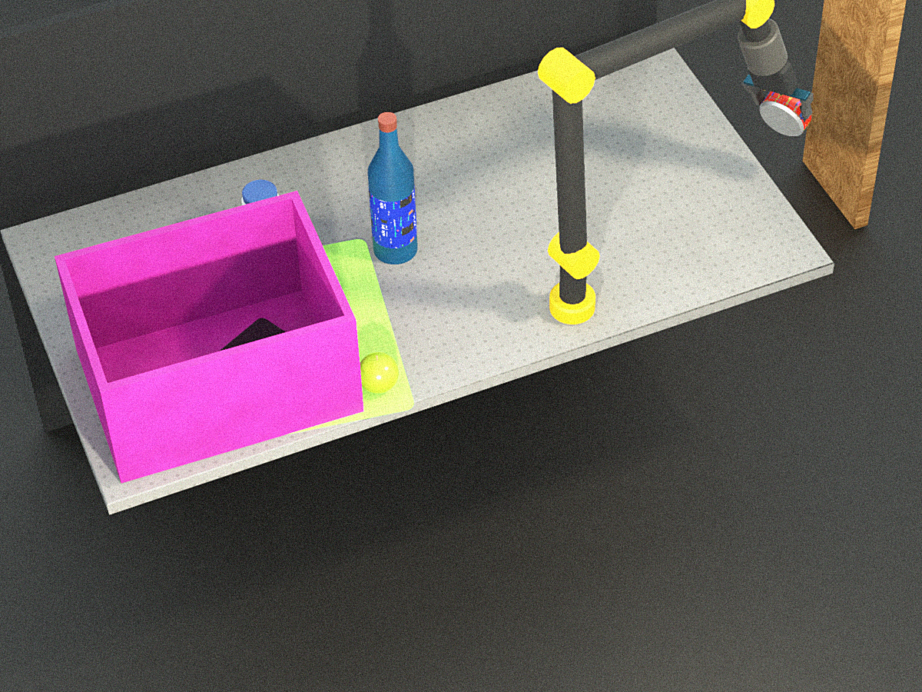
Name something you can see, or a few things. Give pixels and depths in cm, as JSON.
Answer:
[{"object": "bottle", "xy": [392, 197], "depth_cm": 354.2}]

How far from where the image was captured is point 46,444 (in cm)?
420.3

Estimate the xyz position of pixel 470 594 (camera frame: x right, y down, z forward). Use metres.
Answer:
(0.018, 0.456, 3.947)

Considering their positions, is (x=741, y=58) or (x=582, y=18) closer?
(x=582, y=18)

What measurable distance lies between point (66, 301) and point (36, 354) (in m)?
0.673

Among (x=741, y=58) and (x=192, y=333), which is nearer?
(x=192, y=333)

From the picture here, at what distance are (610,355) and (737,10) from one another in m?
1.101

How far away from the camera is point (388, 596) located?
3.948 meters

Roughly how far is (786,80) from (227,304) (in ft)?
3.251

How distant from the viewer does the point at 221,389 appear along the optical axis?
3.285 meters

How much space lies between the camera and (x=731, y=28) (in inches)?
195.99

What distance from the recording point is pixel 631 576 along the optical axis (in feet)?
13.012

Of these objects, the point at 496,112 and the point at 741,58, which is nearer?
the point at 496,112

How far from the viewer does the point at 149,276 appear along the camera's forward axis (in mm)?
3468

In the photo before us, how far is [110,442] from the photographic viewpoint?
10.927 ft

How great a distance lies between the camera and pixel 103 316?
3496mm

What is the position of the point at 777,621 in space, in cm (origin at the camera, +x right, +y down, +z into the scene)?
(57.3, 49.8, 389.4)

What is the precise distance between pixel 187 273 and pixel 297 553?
739mm
